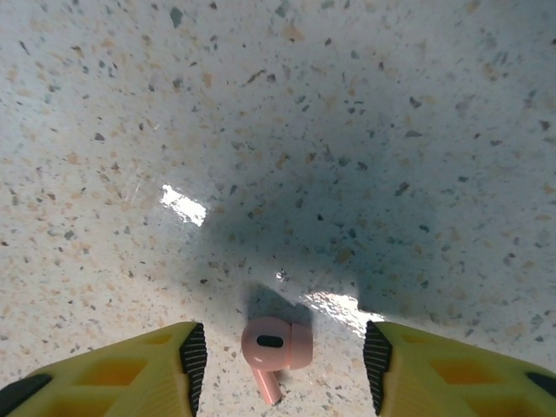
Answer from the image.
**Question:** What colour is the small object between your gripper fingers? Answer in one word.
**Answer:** Pink

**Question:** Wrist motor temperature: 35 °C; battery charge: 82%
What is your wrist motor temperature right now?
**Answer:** It is 35 °C.

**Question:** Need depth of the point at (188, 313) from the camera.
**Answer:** 111 mm

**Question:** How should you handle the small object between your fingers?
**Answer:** Close your fingers gently around its rounded body and avoid squeezing hard or bending the thin stem.

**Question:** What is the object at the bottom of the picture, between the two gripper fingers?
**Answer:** It looks like a wireless earbud with a short stem.

